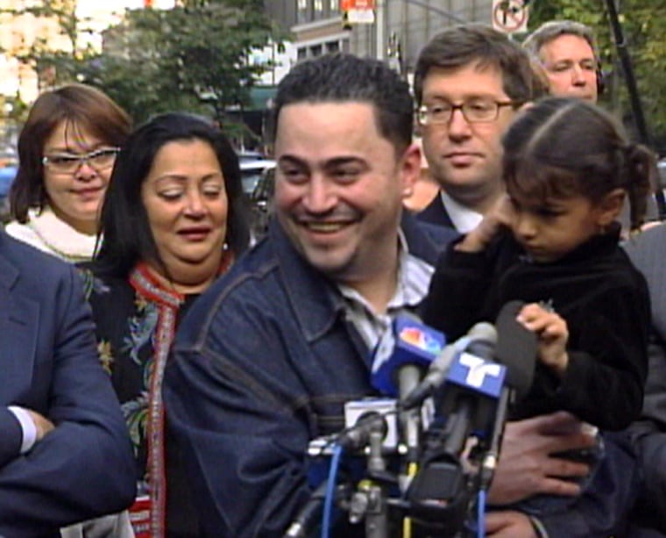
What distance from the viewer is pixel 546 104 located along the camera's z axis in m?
3.30

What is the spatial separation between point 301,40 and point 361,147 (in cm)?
6549

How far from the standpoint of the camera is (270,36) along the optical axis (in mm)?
33125

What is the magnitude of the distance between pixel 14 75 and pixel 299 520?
87.9ft

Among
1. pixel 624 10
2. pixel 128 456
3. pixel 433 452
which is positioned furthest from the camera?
pixel 624 10

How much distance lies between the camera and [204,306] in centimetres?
313

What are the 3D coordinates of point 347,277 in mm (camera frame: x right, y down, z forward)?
(33, 20, 3293)

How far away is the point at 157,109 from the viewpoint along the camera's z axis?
1170 inches

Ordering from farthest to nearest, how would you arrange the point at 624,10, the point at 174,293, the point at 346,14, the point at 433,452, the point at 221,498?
the point at 346,14, the point at 624,10, the point at 174,293, the point at 221,498, the point at 433,452

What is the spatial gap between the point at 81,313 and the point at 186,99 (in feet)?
90.8

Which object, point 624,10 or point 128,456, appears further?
point 624,10

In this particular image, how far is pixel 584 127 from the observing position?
3.18 m

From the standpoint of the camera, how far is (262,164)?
26312 mm

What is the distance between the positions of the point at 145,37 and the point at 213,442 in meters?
27.3

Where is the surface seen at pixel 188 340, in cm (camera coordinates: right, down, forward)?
(-31, 15, 310)

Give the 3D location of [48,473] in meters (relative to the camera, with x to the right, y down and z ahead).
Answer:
(-0.65, 0.46, 3.31)

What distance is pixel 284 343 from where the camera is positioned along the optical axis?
310cm

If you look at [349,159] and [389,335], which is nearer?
[389,335]

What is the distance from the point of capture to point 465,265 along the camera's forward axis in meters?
3.21

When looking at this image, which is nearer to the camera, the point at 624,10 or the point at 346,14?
the point at 624,10

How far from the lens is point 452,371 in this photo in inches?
86.0

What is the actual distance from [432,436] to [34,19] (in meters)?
26.2

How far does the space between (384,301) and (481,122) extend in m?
1.42
